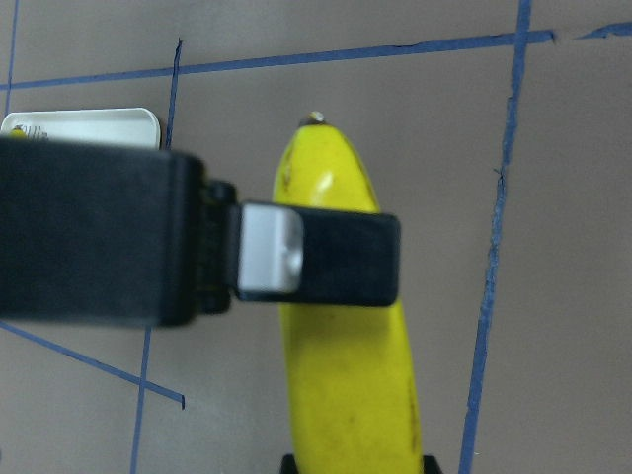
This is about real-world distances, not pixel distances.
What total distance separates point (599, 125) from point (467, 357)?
21.0cm

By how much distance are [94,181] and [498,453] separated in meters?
0.386

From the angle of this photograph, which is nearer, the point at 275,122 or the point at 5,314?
the point at 5,314

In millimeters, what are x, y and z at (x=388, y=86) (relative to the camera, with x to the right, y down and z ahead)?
(67, -140, 429)

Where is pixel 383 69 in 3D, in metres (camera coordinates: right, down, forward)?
(0.063, -0.157, 0.432)

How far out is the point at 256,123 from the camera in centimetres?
50.6

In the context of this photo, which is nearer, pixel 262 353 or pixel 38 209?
pixel 38 209

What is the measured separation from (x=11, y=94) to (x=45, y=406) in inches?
20.21

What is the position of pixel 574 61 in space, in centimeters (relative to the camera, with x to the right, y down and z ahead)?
(19.9, -13.5, 35.3)

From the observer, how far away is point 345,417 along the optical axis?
4.84 inches

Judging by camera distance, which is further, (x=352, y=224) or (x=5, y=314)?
(x=352, y=224)

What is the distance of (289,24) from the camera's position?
1.600 feet

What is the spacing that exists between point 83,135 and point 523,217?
596 mm

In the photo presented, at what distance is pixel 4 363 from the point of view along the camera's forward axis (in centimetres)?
74.8

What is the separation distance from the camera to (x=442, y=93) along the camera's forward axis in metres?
0.404

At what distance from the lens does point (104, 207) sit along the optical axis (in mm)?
99

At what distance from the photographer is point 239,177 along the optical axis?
51.6cm

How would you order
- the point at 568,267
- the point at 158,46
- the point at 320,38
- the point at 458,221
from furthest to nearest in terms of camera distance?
the point at 158,46, the point at 320,38, the point at 458,221, the point at 568,267

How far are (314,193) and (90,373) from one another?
630 millimetres

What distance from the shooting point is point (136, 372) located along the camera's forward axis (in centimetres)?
59.0

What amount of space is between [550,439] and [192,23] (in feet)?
1.887

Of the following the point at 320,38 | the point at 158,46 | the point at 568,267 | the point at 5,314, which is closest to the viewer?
the point at 5,314

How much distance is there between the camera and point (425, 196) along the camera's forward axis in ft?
1.340
